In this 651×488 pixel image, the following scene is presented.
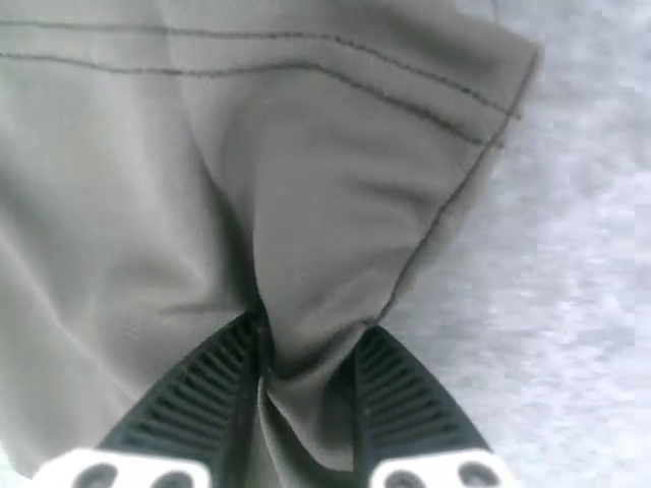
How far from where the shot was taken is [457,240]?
0.462 feet

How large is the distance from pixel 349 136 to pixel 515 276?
0.233 feet

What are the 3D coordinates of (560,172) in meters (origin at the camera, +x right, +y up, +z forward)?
(0.066, 0.021, 0.134)

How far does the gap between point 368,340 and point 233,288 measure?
0.158 ft

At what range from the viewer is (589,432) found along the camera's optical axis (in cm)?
16.7

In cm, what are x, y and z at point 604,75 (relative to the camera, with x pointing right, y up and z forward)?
(7.3, 4.6, 12.4)

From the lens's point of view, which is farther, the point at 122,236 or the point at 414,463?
the point at 122,236

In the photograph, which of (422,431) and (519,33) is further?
(519,33)

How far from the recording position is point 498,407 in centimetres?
16.4

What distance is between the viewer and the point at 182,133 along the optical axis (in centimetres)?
12.6

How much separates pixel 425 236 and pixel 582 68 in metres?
0.06

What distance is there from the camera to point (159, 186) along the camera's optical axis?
0.425 ft

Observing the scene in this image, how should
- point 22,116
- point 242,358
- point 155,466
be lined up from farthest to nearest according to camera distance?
point 22,116 → point 242,358 → point 155,466

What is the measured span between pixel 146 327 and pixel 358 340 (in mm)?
71

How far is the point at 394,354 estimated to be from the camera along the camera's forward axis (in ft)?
0.35

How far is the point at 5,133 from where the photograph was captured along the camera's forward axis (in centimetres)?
13.1

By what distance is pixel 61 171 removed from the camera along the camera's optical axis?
13.4 cm
